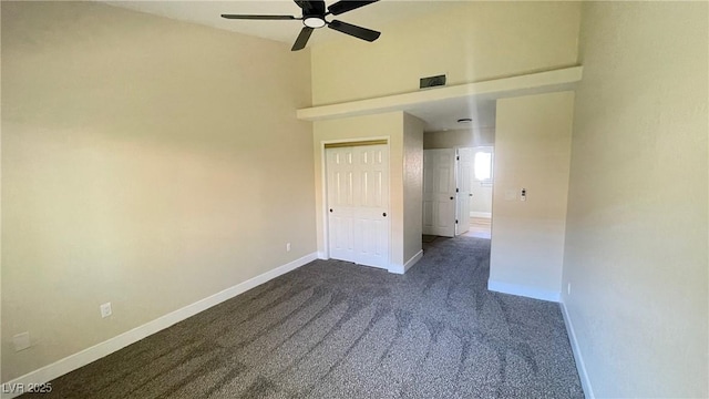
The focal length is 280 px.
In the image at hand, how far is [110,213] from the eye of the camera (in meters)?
2.48

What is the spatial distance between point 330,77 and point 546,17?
281 centimetres

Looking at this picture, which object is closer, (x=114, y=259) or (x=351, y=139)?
(x=114, y=259)

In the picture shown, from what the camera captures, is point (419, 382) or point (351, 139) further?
point (351, 139)

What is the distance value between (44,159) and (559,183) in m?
4.78

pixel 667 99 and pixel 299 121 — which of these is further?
pixel 299 121

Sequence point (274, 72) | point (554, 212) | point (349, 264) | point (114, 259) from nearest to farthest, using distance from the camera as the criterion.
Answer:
point (114, 259) → point (554, 212) → point (274, 72) → point (349, 264)

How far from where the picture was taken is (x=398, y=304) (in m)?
3.33

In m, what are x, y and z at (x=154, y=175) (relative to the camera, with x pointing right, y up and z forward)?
(-1.96, 0.23, 2.75)

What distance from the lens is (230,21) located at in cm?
314

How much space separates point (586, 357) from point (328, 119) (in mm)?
4047

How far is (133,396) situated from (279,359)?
1.03 meters

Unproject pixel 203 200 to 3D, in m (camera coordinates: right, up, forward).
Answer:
(-1.71, -0.01, 3.19)

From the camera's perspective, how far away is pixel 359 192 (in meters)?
4.60

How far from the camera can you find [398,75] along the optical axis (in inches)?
150

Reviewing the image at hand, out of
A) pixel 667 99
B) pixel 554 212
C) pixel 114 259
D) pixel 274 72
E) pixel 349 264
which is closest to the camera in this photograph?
pixel 667 99

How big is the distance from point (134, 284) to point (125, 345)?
1.80 feet

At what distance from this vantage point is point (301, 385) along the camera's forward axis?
211 centimetres

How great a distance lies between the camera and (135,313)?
2.68m

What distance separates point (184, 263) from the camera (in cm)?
307

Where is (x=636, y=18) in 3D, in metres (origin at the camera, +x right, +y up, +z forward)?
(1.50, 0.96, 1.50)

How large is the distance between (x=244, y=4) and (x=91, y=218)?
2.44 metres

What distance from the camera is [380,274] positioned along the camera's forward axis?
429 cm
